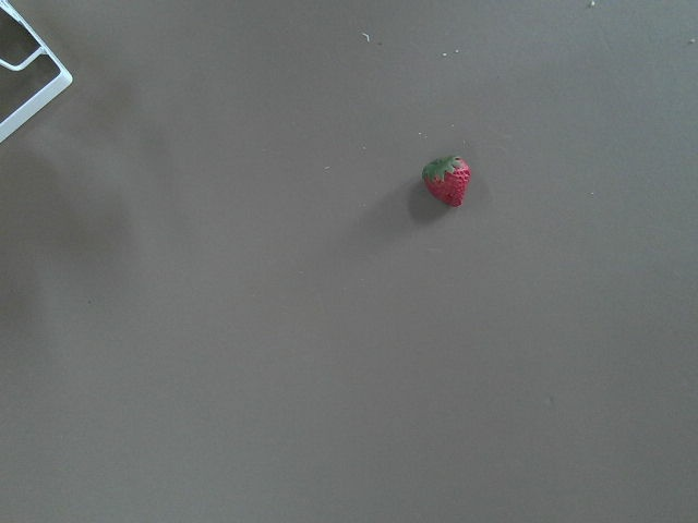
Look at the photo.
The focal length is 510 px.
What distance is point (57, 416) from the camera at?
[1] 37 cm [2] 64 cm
[1]
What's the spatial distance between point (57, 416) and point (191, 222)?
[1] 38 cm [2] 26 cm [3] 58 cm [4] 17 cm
[4]
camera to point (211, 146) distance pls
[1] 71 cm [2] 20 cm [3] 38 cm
[3]
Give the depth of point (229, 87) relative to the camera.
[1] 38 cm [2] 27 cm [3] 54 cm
[1]
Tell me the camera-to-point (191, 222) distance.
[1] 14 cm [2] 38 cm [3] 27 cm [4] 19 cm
[2]
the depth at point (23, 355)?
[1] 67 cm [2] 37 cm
[2]
